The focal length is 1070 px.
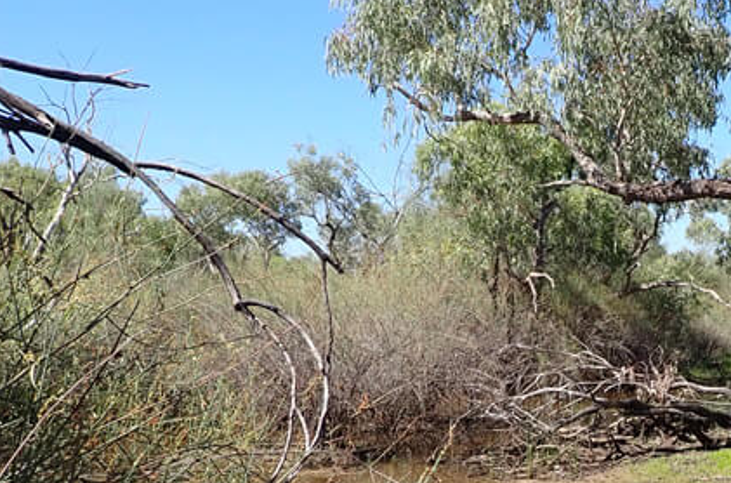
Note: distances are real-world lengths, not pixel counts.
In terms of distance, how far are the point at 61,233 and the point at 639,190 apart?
1176 centimetres

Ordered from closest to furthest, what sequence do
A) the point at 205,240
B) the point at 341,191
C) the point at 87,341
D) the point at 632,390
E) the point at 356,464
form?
the point at 205,240 < the point at 87,341 < the point at 356,464 < the point at 632,390 < the point at 341,191

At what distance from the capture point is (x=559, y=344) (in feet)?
48.2

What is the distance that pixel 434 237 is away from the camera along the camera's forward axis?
17129 millimetres

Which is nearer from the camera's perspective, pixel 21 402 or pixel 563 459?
pixel 21 402

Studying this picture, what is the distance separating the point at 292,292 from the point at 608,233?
21.4 feet

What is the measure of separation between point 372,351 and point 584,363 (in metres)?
3.05

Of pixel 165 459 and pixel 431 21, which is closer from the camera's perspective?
pixel 165 459

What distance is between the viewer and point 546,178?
16847 mm

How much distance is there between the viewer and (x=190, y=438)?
156 inches

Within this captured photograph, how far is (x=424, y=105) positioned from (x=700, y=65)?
4232 mm

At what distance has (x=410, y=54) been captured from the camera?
16.4 meters

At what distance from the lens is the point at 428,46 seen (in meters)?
16.4

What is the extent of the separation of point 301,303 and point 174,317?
8.21 meters

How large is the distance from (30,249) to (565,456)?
1028 cm

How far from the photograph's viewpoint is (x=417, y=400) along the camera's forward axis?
1291cm

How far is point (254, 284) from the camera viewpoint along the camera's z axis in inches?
520

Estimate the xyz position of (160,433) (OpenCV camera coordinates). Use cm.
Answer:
(-73, 70, 396)

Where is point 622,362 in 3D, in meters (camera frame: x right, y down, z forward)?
(4.03, 1.88, 16.37)

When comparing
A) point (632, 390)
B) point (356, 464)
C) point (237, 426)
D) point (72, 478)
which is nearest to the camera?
point (72, 478)

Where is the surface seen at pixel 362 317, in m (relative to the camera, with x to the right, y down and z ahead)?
(-0.03, 0.93, 13.24)

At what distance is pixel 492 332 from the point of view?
47.6 ft

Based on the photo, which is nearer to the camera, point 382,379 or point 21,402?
point 21,402
